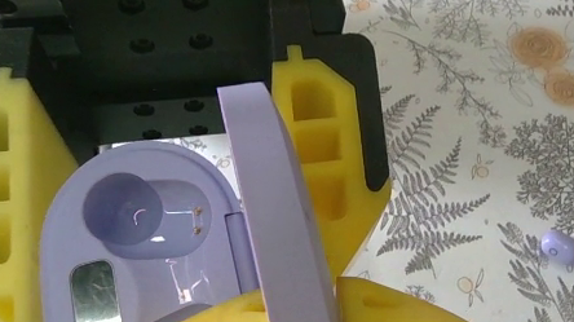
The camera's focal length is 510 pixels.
1. Which side edge of the image, left or right, would the lilac earbud @ column 564, row 248 reach first if pushed sideways along the shortest route out?
A: left
B: right
B
2. Would shifting the gripper slightly rightward, as seen by the camera, bring it nearer to the lilac earbud @ column 564, row 248?
A: yes
B: no
A
